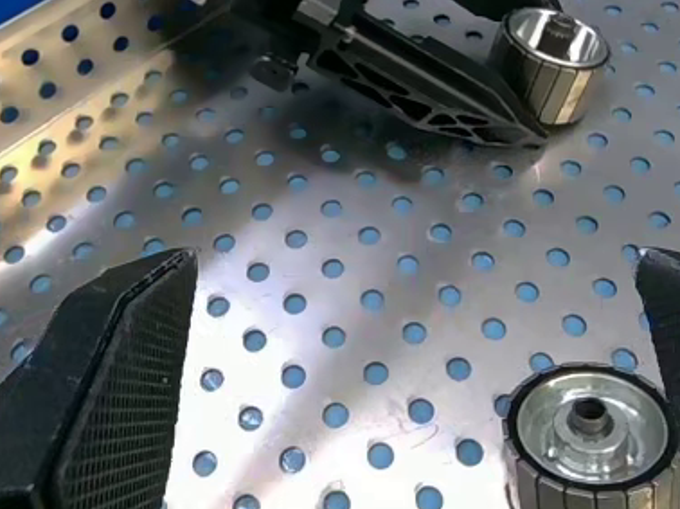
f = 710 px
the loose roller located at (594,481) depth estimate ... 0.149 m.
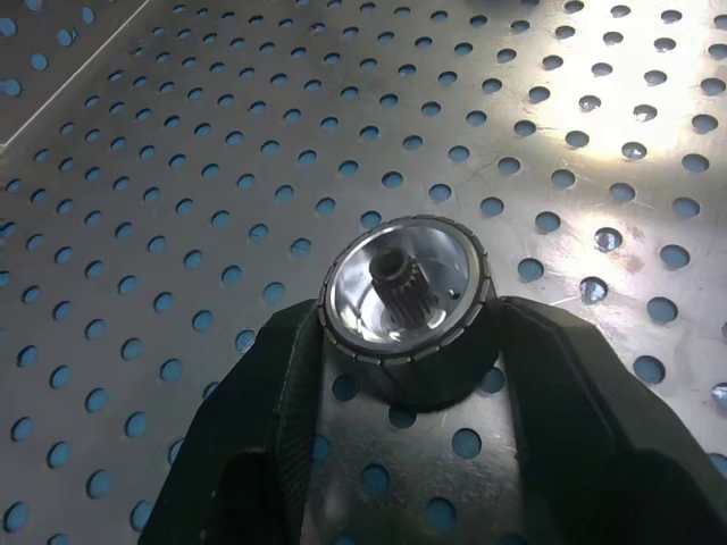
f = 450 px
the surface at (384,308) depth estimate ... 0.098 m.
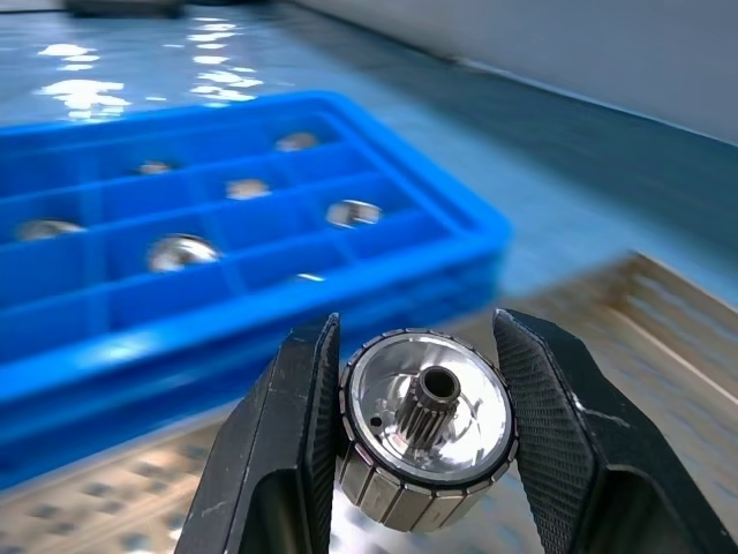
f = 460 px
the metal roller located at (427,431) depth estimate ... 0.078 m.
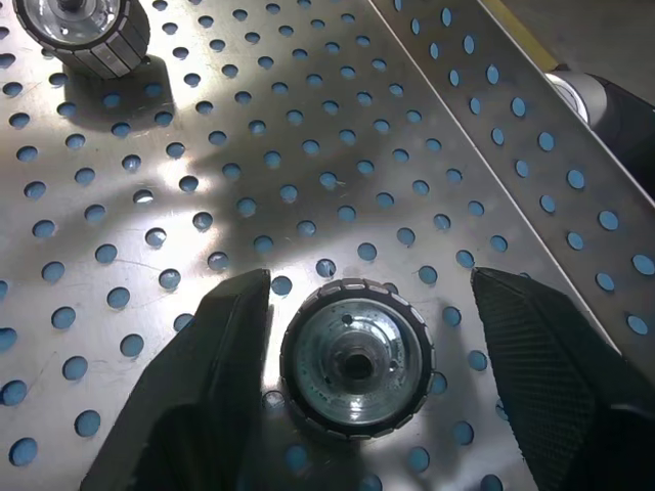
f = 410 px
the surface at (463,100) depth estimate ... 0.149 m.
